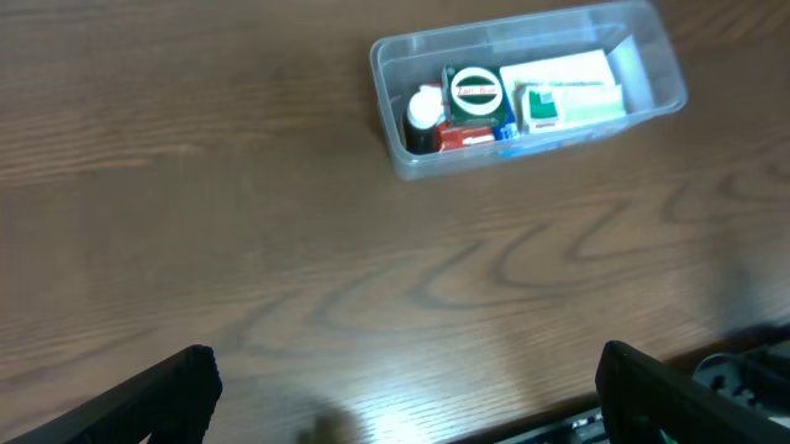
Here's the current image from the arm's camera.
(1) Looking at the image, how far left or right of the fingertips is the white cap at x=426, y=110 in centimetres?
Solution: right by 2.5
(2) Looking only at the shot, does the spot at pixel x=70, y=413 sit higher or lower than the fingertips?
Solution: lower
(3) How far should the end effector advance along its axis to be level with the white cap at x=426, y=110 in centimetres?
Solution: 30.3
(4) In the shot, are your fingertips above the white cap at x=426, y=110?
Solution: no
